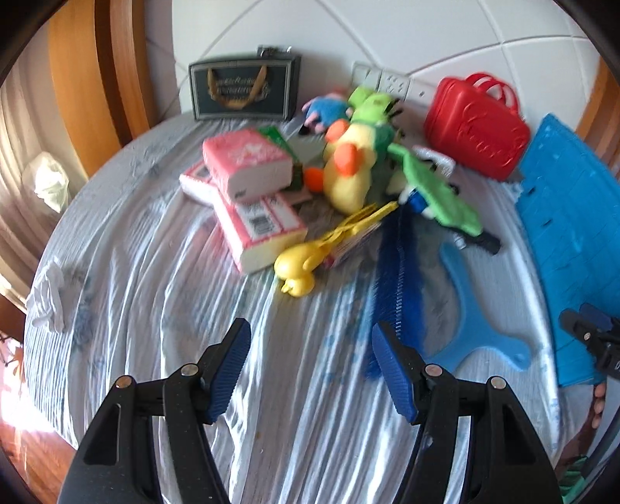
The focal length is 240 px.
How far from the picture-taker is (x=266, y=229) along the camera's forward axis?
0.26 m

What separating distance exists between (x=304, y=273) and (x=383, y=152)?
23.6 centimetres

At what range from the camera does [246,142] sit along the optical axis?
0.926ft

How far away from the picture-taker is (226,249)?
0.988 ft

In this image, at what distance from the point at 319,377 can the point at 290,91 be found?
1.889 ft

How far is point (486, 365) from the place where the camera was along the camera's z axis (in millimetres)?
238

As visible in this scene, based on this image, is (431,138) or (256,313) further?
(431,138)

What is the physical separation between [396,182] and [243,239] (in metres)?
0.27

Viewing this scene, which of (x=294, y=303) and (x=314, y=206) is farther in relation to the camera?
(x=314, y=206)

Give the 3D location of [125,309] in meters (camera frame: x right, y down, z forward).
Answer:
(-0.236, 0.060, 0.235)

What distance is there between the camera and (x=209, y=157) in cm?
27.0

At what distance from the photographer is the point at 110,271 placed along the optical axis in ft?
0.85

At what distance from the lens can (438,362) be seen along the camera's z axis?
23.4 cm

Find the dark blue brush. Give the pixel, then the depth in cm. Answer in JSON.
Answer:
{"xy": [395, 279], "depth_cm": 27.4}

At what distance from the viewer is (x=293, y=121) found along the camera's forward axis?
0.53m

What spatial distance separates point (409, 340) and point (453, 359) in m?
0.08

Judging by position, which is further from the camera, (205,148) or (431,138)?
(431,138)

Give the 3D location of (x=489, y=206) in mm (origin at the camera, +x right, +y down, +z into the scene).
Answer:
(426, -131, 433)
